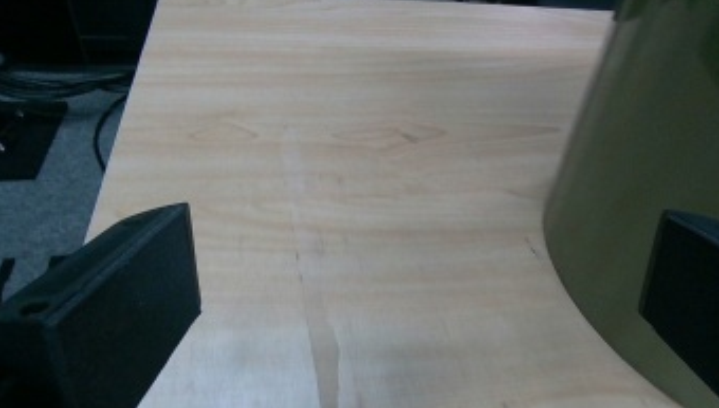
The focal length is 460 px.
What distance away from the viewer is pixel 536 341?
16.0 centimetres

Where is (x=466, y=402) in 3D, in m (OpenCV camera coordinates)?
(0.033, 0.062, 0.142)

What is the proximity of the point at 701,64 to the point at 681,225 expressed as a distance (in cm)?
7.0

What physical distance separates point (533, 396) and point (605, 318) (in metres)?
0.042

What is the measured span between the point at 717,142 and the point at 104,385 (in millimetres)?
154

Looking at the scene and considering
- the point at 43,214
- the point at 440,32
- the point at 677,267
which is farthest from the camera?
the point at 43,214

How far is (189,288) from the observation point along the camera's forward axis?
0.089 meters

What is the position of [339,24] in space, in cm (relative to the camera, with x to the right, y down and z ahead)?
(-1.5, -13.4, 34.3)

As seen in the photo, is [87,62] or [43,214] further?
[87,62]

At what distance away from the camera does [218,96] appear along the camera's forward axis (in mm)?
254

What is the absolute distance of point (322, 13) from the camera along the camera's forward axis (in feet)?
1.157

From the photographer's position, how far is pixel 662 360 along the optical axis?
0.478 feet

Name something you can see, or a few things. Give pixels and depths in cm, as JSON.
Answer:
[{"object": "round olive-green plastic bucket", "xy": [713, 113], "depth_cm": 12.2}]

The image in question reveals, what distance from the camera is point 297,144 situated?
23.0cm

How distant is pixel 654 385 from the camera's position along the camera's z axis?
151 mm

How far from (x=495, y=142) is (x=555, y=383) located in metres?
0.137

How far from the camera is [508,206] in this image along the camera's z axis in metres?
0.212

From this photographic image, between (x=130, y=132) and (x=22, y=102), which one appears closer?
(x=130, y=132)
